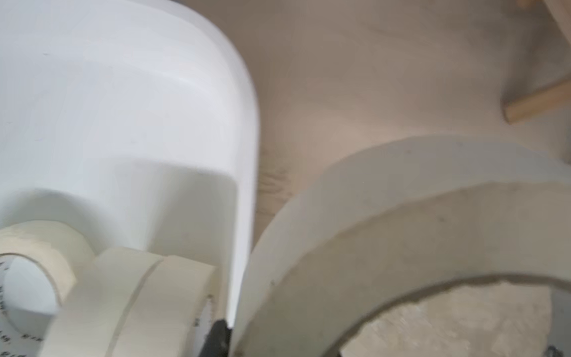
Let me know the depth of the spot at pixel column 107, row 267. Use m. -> 0.212 meters from the camera.
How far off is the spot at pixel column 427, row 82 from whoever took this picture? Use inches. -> Close to 11.4 inches.
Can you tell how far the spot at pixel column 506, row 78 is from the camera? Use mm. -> Roughly 291 millimeters from the viewpoint.
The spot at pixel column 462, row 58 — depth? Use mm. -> 290 millimeters, roughly.
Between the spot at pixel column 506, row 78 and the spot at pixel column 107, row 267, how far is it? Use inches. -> Estimated: 13.2 inches.
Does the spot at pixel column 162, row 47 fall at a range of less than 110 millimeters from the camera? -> No
